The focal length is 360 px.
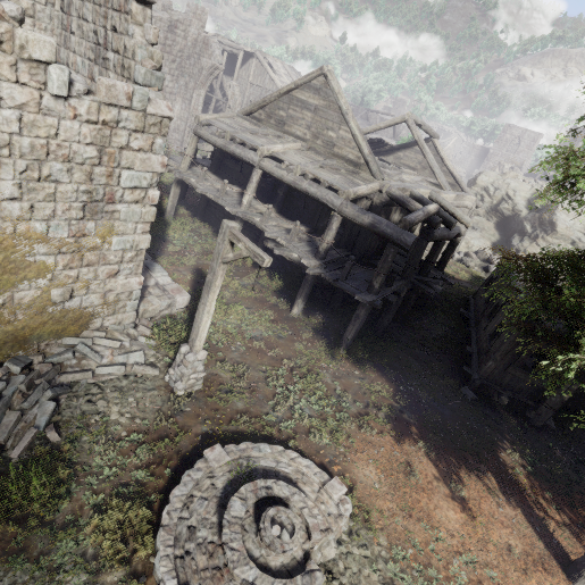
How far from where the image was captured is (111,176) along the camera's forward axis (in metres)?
7.74

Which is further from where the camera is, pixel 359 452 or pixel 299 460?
pixel 359 452

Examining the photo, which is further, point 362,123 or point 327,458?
point 362,123

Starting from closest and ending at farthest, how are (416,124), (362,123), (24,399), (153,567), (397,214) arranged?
(153,567), (24,399), (397,214), (416,124), (362,123)

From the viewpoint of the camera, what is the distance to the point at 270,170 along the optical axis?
14.5 meters

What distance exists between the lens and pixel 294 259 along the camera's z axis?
14161 mm

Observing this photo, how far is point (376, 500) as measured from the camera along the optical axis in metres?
8.73

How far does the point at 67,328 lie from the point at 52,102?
17.6 feet

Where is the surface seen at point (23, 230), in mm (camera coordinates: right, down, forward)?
(-5409, -1264, 6995)

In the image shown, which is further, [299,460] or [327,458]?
[327,458]

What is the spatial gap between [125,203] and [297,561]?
320 inches

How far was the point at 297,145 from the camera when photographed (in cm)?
1567

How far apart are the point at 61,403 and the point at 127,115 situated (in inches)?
260

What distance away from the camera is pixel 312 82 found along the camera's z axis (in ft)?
50.5

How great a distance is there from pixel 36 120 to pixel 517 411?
16453mm

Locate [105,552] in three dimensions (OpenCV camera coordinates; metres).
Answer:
(-3.11, 4.28, 5.98)

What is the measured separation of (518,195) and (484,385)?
24514 millimetres

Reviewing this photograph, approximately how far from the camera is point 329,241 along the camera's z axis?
1338 cm

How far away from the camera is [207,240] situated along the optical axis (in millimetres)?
18356

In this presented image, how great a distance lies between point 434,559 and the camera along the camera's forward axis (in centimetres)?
799

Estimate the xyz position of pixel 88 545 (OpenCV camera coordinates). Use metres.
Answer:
(-3.51, 4.32, 6.18)

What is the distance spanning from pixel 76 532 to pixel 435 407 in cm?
1053

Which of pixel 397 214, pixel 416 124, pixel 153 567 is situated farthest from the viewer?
pixel 416 124
